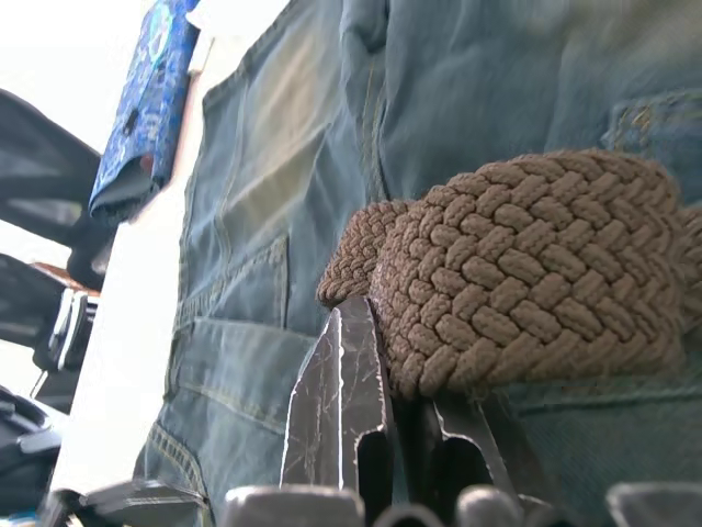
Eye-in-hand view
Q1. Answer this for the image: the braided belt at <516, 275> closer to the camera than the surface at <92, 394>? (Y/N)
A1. Y

